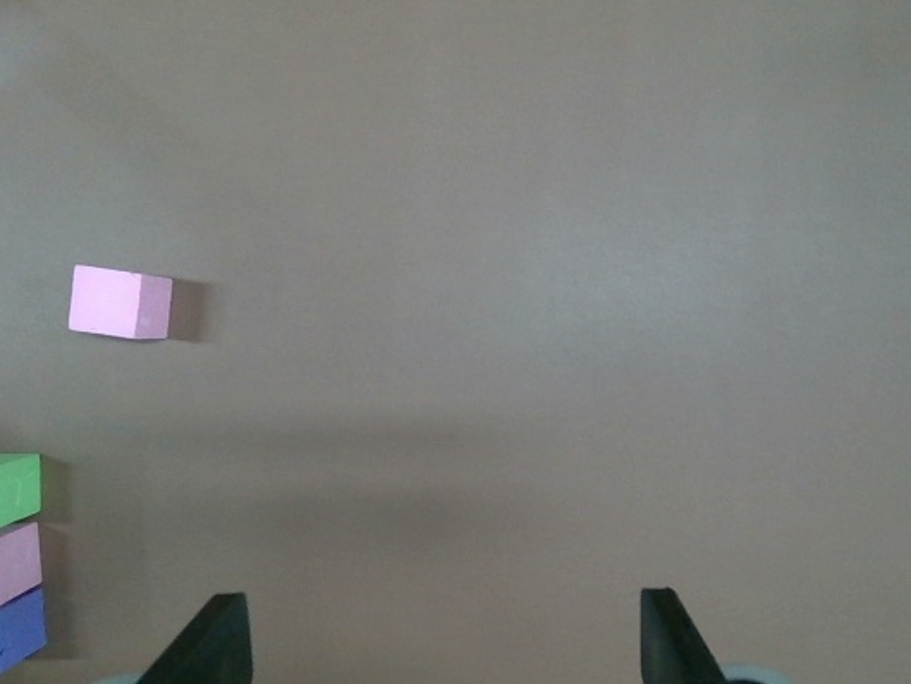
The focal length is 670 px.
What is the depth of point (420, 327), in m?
0.648
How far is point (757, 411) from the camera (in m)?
0.637
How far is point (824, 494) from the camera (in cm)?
63.7
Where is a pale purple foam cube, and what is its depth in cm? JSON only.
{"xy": [114, 303], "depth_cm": 59.8}
